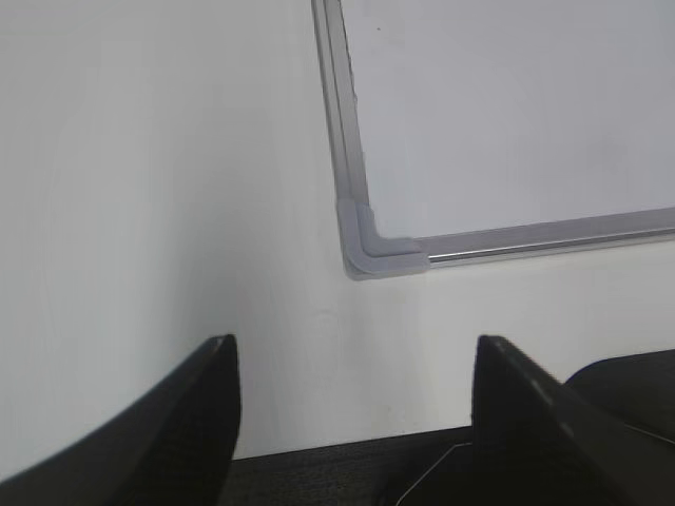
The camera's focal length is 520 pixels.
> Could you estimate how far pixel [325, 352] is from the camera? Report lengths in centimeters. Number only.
29.9
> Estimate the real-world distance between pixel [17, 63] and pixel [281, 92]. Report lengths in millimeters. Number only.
182
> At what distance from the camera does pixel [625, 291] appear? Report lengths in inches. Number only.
12.0
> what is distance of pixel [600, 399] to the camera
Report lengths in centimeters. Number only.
29.0
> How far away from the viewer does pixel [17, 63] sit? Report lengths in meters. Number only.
0.356
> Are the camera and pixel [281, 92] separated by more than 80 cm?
no
